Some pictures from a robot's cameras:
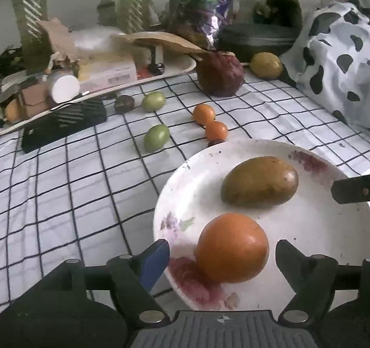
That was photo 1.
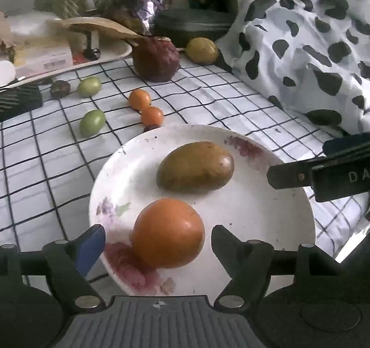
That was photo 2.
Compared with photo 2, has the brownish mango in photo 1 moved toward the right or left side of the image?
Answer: right
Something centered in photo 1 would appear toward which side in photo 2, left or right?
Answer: left
